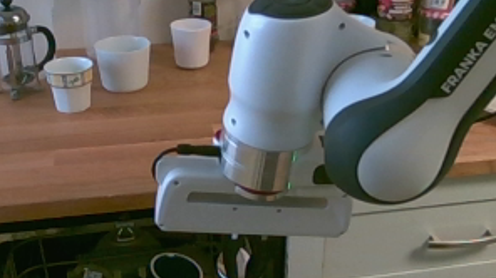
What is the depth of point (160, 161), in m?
0.653
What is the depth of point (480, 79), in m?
0.486
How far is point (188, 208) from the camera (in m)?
0.668
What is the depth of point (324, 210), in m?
0.680
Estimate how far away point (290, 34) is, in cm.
54.9
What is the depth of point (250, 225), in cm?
68.5
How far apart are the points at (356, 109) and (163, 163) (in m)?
0.219
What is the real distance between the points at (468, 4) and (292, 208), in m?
0.285
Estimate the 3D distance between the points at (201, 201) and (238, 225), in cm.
4.9
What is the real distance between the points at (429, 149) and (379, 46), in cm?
11.9
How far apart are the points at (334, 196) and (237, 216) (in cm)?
9.9
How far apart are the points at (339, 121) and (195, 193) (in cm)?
19.6
